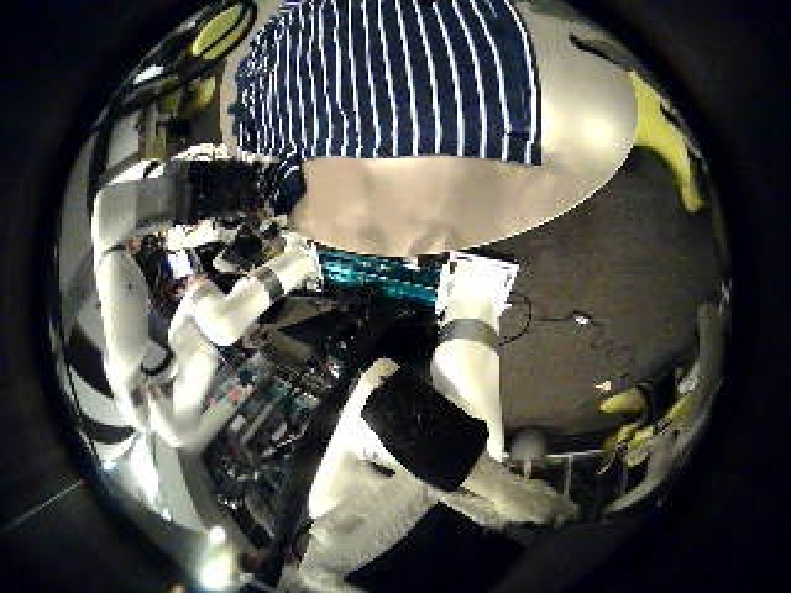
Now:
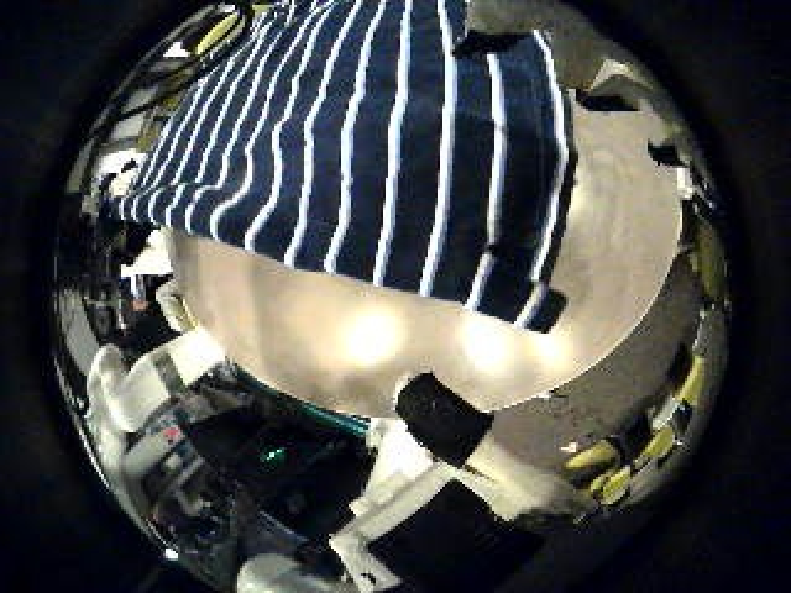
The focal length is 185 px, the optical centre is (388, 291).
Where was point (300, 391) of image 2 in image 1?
[397, 248]
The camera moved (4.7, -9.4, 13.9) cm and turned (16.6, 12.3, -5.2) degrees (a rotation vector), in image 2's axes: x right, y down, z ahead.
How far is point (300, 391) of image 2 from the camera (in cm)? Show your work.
In image 1: (397, 248)
Lens distortion: too large to triangulate
Depth ~ 17.8 cm
